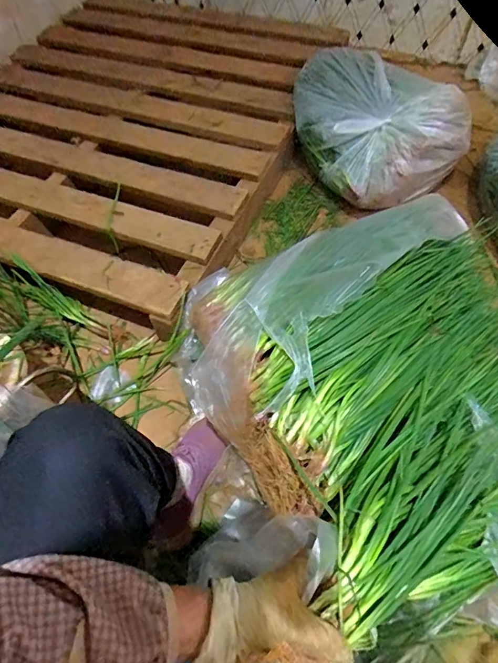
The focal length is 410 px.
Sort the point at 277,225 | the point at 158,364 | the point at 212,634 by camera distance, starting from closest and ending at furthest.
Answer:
1. the point at 212,634
2. the point at 158,364
3. the point at 277,225

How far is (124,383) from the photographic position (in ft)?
2.804

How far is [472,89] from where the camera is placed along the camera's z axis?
128.7 centimetres

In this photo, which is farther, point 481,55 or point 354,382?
point 481,55

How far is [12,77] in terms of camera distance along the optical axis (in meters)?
1.236

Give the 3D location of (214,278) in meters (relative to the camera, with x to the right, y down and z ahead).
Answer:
(-0.073, -0.113, 0.868)

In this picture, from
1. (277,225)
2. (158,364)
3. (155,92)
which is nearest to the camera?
(158,364)

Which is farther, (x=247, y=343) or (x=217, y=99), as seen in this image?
(x=217, y=99)

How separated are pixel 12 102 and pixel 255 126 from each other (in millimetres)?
683

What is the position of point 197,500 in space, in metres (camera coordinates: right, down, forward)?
(-0.085, 0.282, 0.682)

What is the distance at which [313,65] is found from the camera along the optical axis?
1.034 metres

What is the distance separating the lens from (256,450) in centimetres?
57.8

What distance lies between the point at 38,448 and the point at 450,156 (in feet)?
3.282

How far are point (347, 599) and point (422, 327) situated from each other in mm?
363

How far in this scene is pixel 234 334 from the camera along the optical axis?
24.28 inches

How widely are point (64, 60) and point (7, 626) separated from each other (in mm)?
1389

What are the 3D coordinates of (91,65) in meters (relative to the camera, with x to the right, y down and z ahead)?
(-0.460, -0.780, 1.197)

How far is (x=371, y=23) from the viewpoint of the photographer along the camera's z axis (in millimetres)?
1358

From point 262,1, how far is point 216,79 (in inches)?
18.34

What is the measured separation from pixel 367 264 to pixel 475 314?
0.197m

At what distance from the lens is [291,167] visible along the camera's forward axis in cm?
112.6

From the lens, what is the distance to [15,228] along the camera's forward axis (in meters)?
0.953

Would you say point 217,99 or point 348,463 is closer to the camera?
point 348,463
